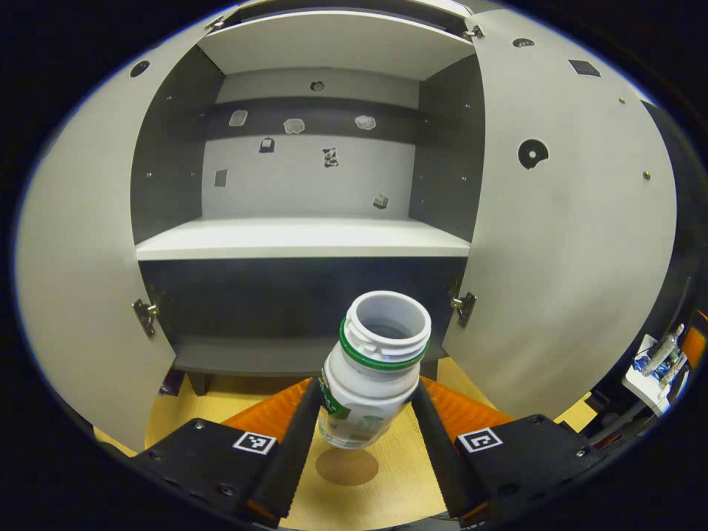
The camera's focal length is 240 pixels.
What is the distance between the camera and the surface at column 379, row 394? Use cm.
9 cm
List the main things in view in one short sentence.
In view are an open cabinet with stickers inside and on its doors, a white bottle with a green ring, a black and orange gripper with square markers, and a light wood surface.
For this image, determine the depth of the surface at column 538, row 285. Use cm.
20 cm
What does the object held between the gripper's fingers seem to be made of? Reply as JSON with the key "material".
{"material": "plastic"}
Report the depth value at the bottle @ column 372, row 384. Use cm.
9 cm
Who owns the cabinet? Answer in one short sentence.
The photo doesn't show who owns the cabinet, so I can't tell.
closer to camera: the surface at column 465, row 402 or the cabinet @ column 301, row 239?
the surface at column 465, row 402
